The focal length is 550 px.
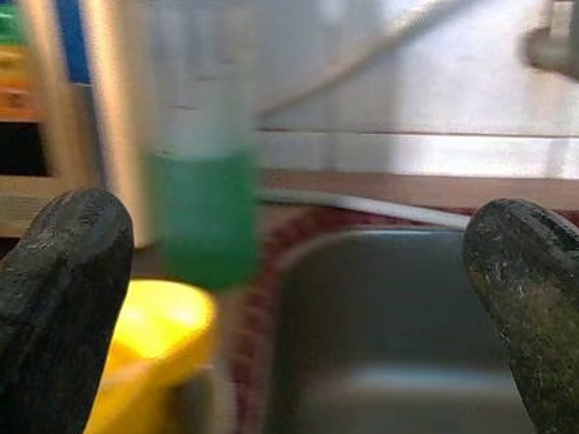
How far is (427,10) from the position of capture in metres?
0.41

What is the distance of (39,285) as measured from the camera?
0.224ft

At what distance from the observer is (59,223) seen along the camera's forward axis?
8.2 cm

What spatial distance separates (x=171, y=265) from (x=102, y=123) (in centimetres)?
8.9

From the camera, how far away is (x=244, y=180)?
297mm

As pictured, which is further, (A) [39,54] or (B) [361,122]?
(B) [361,122]

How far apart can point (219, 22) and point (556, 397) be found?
0.723 feet

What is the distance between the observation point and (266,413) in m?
0.27

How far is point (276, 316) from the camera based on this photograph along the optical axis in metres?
0.33

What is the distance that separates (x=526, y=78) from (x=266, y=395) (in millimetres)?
326

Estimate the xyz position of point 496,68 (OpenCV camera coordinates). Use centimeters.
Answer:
(16.6, -11.9, 43.0)

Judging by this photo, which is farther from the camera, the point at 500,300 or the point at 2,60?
the point at 2,60

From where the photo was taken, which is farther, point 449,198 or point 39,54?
point 449,198

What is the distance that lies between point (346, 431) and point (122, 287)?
36.1 cm

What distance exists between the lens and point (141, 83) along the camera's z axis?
26.7 cm

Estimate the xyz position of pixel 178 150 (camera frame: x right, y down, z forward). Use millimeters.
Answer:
(-58, -34, 274)

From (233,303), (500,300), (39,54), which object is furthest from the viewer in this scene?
(233,303)

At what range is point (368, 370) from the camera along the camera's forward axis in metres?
0.44

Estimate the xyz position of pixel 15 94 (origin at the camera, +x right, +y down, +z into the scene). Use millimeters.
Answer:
(-145, -65, 275)

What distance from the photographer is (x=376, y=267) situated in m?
0.41

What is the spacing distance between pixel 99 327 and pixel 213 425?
0.13 m

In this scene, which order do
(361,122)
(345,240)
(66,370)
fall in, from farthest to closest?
(361,122) → (345,240) → (66,370)

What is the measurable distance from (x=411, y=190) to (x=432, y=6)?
0.476 feet
